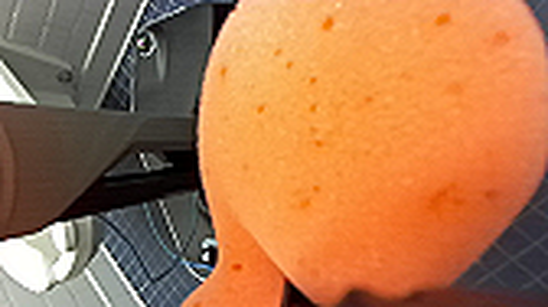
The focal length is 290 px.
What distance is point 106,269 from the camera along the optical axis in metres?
1.020

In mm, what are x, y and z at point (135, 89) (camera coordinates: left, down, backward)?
(297, -151, -645)

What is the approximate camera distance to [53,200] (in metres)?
0.170

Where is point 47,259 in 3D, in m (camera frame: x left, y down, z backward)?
(0.490, 0.232, -0.632)

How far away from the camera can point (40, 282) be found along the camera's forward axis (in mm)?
620

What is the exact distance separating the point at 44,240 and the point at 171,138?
0.631 meters

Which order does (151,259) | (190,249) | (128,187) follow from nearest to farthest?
(128,187) < (190,249) < (151,259)

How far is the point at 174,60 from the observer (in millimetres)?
590

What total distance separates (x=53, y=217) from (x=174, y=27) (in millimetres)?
525

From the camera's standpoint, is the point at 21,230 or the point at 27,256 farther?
the point at 27,256

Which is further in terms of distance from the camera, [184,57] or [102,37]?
[102,37]

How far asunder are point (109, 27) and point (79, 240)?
2.637 feet

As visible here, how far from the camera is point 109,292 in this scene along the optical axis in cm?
97.3

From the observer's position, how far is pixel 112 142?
0.658 feet

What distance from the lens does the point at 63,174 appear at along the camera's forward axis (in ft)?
0.568

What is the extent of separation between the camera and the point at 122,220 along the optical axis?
39.48 inches

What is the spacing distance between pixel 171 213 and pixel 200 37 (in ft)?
1.174

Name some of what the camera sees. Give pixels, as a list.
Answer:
- orange-red sponge (366, 148)
